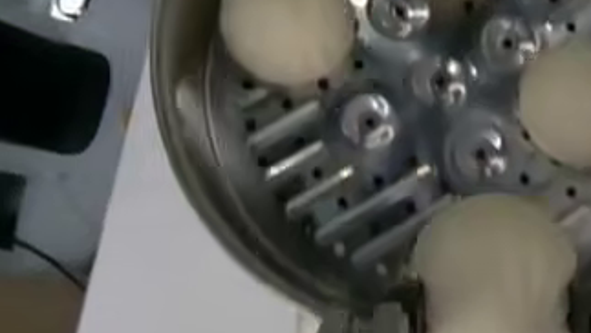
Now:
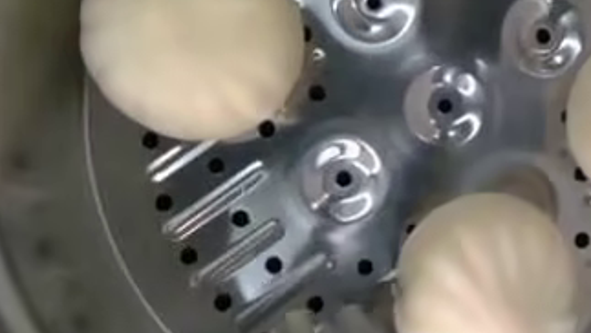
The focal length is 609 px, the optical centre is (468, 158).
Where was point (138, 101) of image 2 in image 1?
[253, 53]
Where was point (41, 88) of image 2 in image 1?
[194, 38]
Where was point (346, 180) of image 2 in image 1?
[371, 122]
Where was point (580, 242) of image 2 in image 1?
[523, 180]
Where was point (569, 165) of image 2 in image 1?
[519, 129]
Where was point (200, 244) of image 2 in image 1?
[270, 154]
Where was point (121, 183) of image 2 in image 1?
[226, 109]
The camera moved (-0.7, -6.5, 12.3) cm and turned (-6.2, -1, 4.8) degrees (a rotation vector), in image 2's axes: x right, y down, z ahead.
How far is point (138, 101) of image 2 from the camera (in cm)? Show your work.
Match in image 1: (253, 53)
Lens distortion: small
Corrected for the turn = (253, 53) rotated by (6.2, 1, -4.8) degrees = (249, 3)
Parallax in x = 249 - 138 = 111 px
Pixels from centre = 249 - 468 = -219 px
Depth = (focal length · move right - pixels from centre · move ahead) / parallax = (609 · (-0.7) - (-219) · 12.3) / 111 = (-426.3 - (-2693.7)) / 111 = 2267.4 / 111 = 20.4 cm
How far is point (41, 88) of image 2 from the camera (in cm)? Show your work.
Match in image 1: (194, 38)
Lens distortion: small
Corrected for the turn = (194, 38) rotated by (6.2, 1, -4.8) degrees = (188, -7)
Parallax in x = 188 - 41 = 147 px
Pixels from centre = 188 - 468 = -280 px
Depth = (focal length · move right - pixels from centre · move ahead) / parallax = (609 · (-0.7) - (-280) · 12.3) / 147 = (-426.3 - (-3444)) / 147 = 3017.7 / 147 = 20.5 cm
